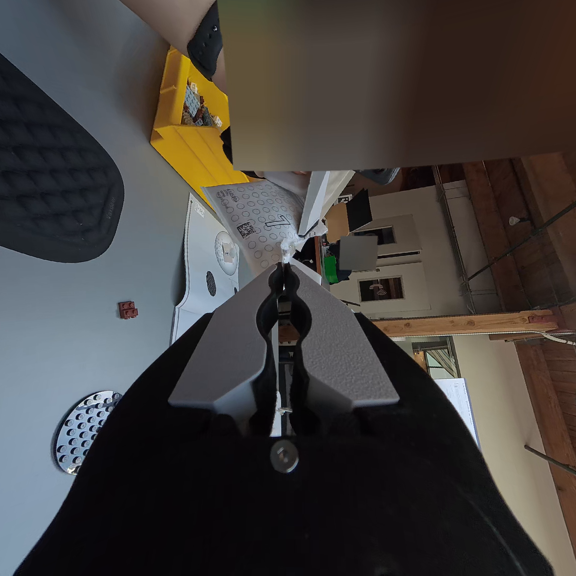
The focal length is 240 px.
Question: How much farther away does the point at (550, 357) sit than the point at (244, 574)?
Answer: 315.4 cm

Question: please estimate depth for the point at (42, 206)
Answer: 18.1 cm

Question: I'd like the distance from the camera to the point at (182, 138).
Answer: 30.1 cm

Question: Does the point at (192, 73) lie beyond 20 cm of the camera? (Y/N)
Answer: Y

